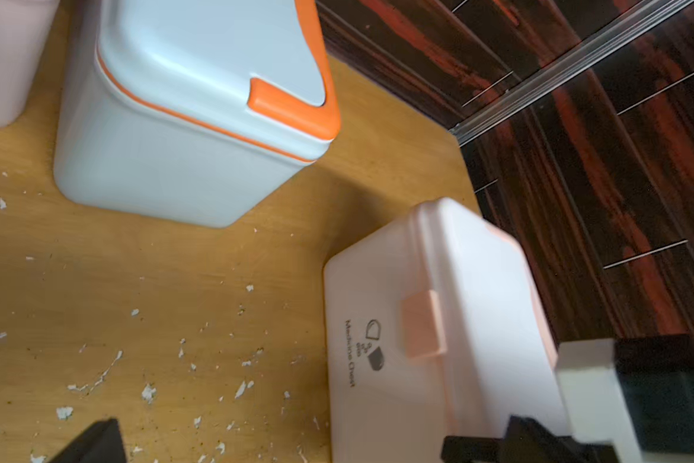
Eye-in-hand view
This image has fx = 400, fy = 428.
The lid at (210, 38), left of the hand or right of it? For the lid at (210, 38), it's left.
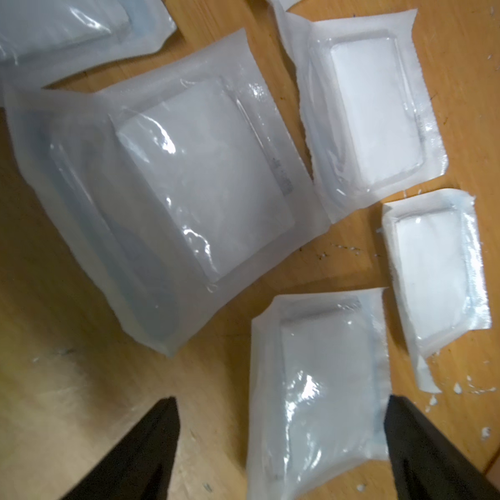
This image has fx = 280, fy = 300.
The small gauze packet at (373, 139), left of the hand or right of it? For the small gauze packet at (373, 139), it's right.
